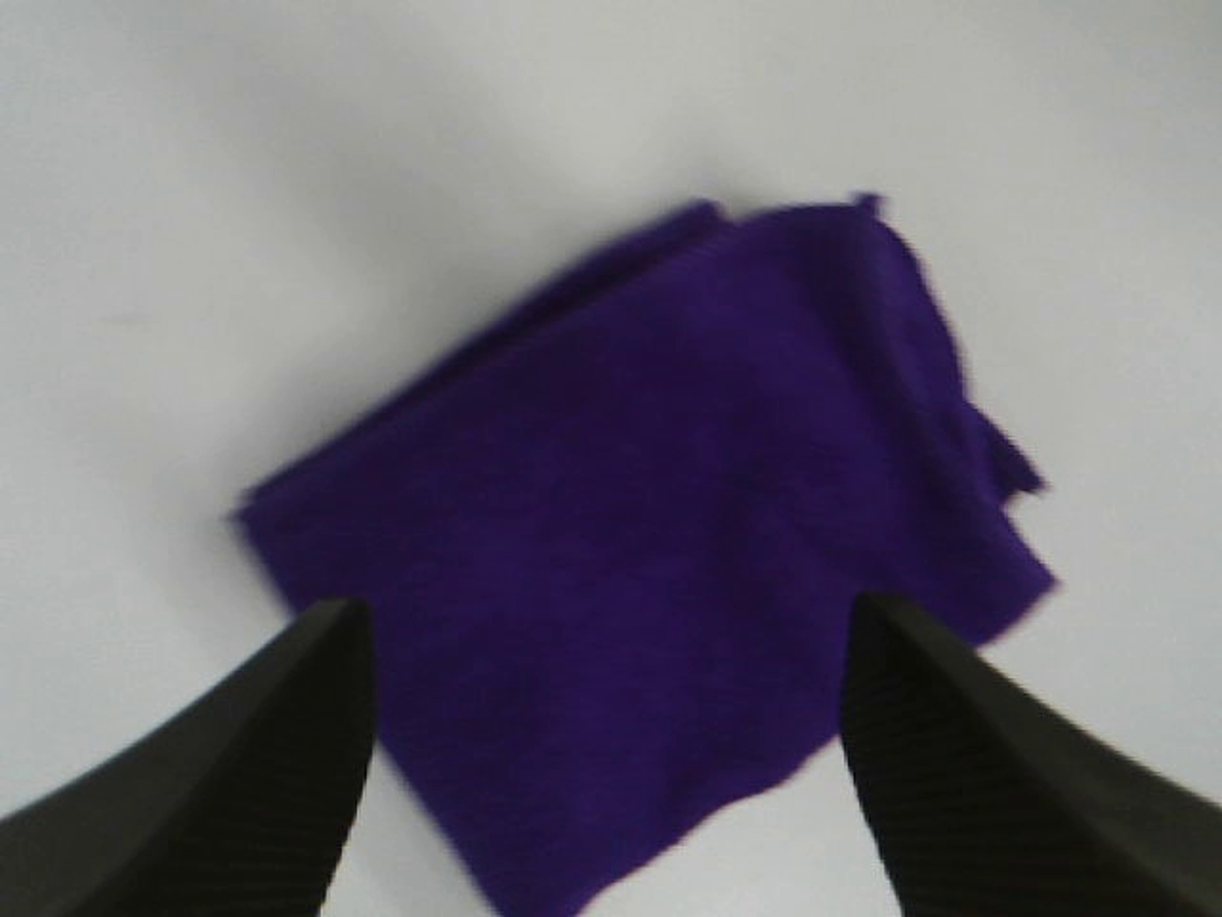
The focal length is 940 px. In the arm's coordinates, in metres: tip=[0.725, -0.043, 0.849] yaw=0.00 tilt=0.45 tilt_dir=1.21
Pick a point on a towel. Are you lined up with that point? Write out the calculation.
Towel: pixel (648, 574)
Where the gripper would land: (519, 566)
Error right in the picture ≈ 0.033 m
Error up in the picture ≈ -0.002 m
Picture right, in the arm's axes = (cos(yaw), sin(yaw)) = (cos(0.00), sin(0.00)) = (1.000, 0.000)
Picture up, in the arm's axes = (-sin(yaw), cos(yaw)) = (0.000, 1.000)
Move = error right · picture right + error up · picture up = 0.033 · (1.000, 0.000) + (-0.002) · (0.000, 1.000) = (0.033, -0.002) m
Target = tip + move = (0.725, -0.043) + (0.033, -0.002) = (0.758, -0.045) m
Length of the move = √(0.033² + (-0.002)²) = 0.033 m
Lined up (within 0.02 m)? 0.033 ≥ 0.02, so no
